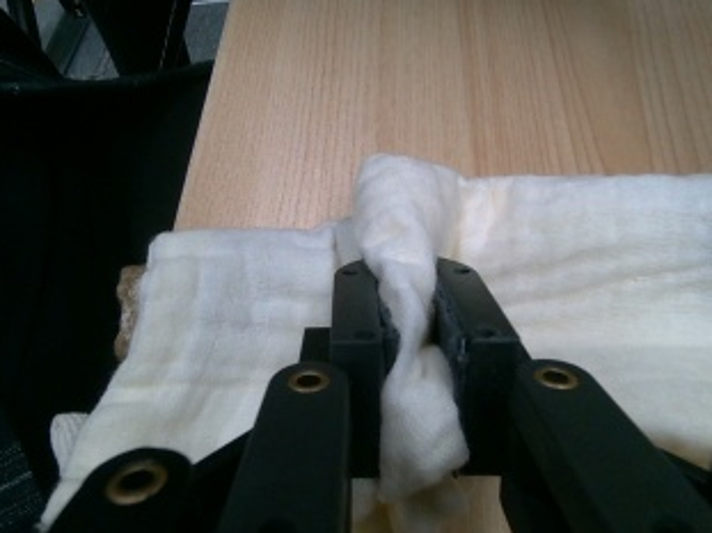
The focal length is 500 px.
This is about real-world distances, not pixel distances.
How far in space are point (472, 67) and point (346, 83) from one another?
0.039 meters

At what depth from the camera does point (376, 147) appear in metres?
0.141

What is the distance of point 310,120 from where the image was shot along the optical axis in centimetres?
15.0

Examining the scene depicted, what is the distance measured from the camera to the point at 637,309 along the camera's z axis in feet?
0.294

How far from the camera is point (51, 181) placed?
7.95 inches

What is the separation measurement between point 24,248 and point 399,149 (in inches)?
5.72

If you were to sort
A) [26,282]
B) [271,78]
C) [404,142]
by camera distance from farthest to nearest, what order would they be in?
[26,282] → [271,78] → [404,142]

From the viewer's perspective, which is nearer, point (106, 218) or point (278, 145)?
point (278, 145)

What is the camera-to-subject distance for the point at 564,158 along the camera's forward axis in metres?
0.131

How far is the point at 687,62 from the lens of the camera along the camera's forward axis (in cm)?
14.2

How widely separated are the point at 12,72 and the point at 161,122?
0.069 m

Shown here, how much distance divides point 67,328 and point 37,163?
69 mm

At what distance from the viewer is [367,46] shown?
0.162m

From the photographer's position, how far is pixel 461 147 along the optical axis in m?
0.137

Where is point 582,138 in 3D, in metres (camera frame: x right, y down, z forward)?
(0.061, -0.035, 0.134)

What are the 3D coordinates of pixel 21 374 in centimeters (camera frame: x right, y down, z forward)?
(-11.5, 3.7, 17.1)

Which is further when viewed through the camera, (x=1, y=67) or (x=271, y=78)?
(x=1, y=67)

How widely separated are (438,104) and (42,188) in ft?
0.521

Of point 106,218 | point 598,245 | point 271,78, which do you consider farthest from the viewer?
point 106,218

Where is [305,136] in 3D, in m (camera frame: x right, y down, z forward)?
(-0.015, -0.039, 0.147)

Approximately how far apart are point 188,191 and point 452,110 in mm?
79

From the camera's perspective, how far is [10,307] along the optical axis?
0.575ft

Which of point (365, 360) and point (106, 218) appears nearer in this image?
point (365, 360)
